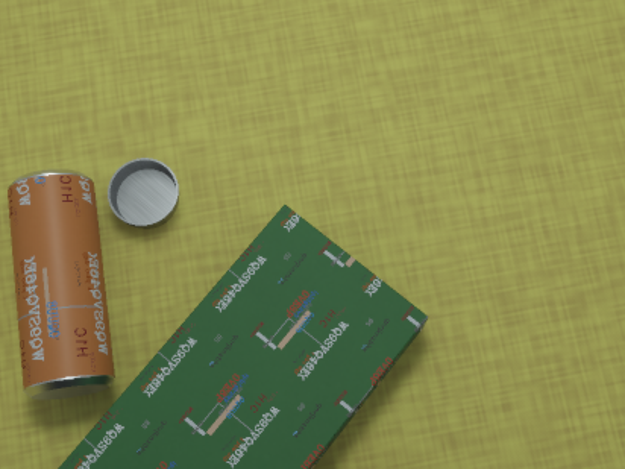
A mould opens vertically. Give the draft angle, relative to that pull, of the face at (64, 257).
About 68 deg

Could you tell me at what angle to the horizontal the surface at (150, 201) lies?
About 0 deg

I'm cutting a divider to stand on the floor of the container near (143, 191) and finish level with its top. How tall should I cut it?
About 14 mm

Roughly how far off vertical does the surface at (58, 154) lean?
About 90 deg

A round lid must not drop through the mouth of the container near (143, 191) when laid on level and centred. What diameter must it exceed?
About 43 mm

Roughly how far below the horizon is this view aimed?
About 75 deg

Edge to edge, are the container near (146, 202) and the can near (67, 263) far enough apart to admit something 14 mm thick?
No

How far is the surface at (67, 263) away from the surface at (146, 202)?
About 78 mm

